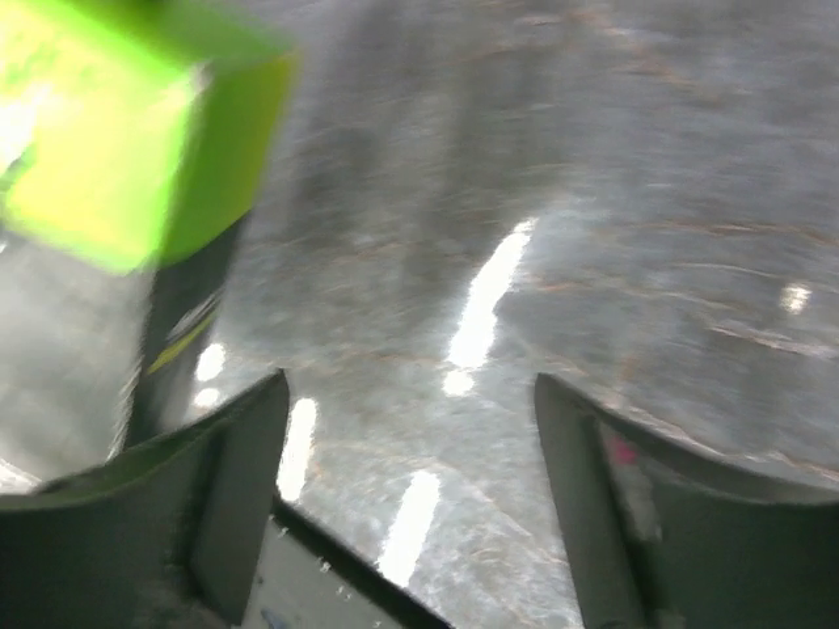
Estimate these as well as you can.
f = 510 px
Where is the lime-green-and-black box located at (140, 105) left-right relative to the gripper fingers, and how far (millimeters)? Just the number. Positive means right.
-53
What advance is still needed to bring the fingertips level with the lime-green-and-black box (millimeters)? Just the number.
16
